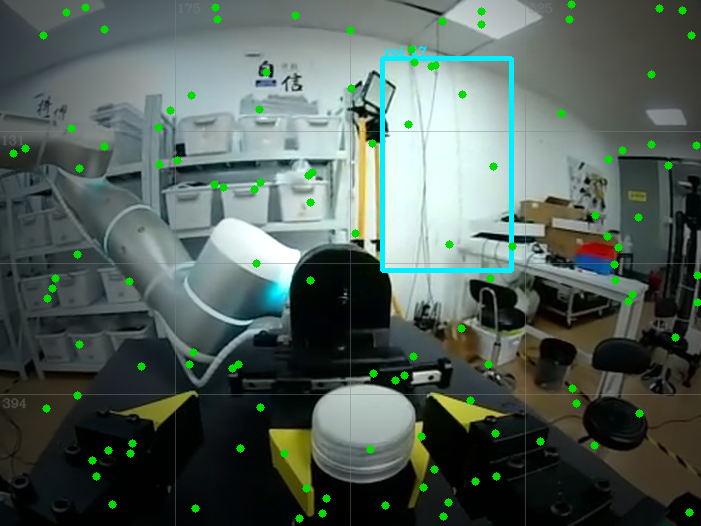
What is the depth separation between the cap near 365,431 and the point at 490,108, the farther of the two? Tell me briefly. 2.51 m farther.
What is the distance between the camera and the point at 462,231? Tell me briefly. Roughly 2.65 m.
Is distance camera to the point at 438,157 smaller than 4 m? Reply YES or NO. YES.
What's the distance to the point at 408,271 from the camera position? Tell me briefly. Its depth is about 2.54 m.
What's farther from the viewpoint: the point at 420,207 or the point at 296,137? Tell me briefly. The point at 420,207 sits farther back.
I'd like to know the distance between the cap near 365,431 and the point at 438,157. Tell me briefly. About 2.68 m apart.
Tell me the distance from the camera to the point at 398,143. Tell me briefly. 2.37 m from the camera.
